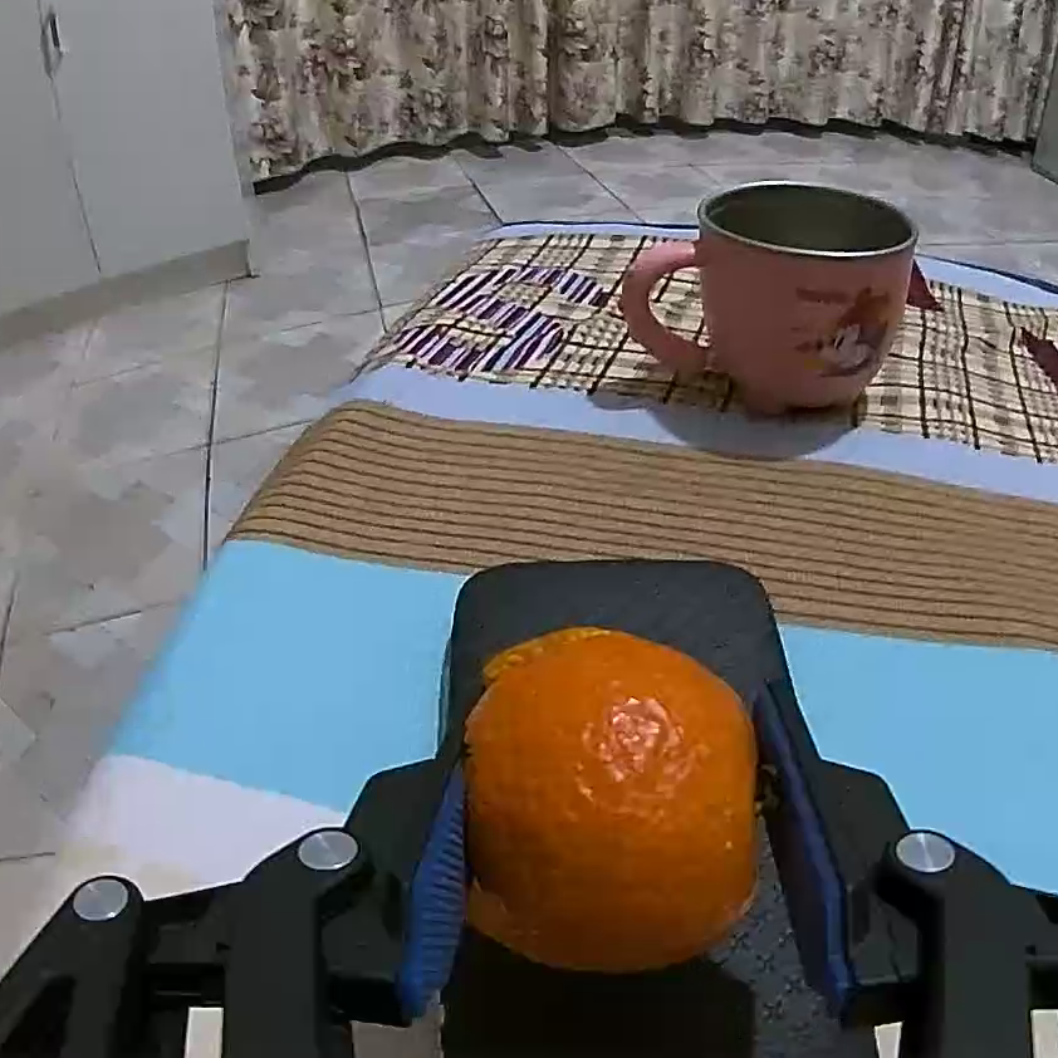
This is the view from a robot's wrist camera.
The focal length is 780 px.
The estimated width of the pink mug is 0.080 m.
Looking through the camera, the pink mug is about 0.237 m away.
